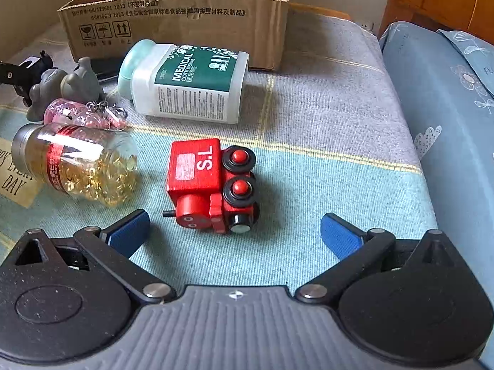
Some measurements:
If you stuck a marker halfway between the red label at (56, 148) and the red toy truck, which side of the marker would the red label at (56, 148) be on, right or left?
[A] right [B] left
B
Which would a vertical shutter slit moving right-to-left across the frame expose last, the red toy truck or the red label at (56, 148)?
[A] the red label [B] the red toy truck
A
